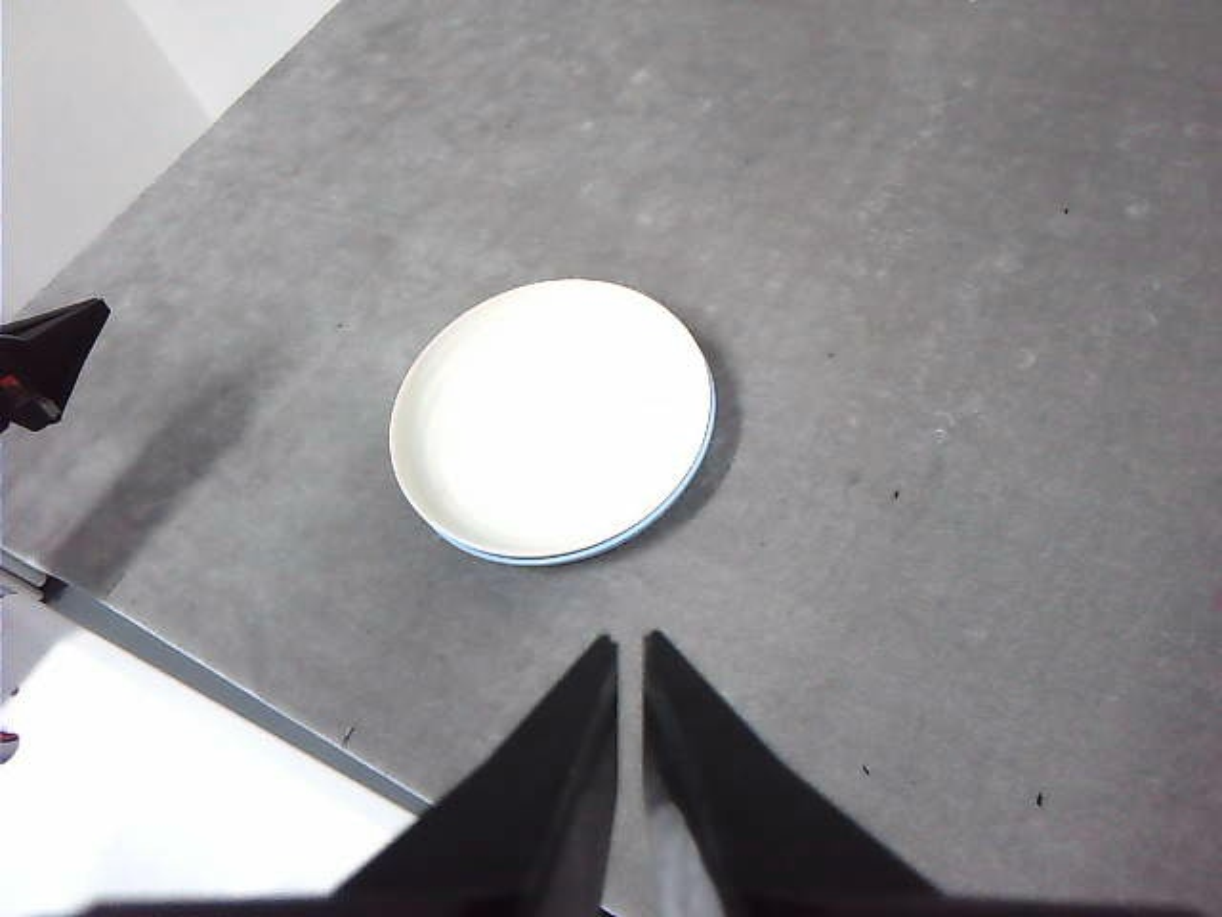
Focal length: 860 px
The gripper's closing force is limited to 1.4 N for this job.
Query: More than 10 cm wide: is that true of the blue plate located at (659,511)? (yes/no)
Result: Yes.
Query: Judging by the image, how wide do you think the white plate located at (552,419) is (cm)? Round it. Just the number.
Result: 20
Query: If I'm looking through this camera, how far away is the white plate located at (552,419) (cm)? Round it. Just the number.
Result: 55
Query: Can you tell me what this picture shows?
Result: A round white dish with a blue outer edge sits on a grey surface, with dark gripper jaws in the foreground and another dark pointed tool at the left edge.
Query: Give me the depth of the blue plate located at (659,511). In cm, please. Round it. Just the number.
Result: 49
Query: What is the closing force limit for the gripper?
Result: 1.4 N
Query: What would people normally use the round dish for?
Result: Serving or holding food
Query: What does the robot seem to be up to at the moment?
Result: The gripper is held near a plate on a table with nothing in its jaws, though the exact task isn't clear.
